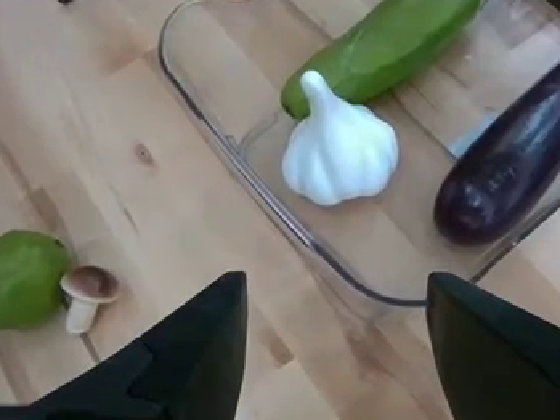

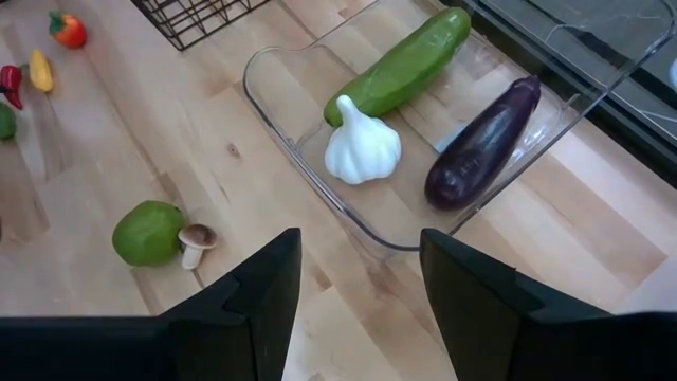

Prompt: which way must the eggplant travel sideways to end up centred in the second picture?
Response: left

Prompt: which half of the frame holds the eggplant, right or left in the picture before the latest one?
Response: right

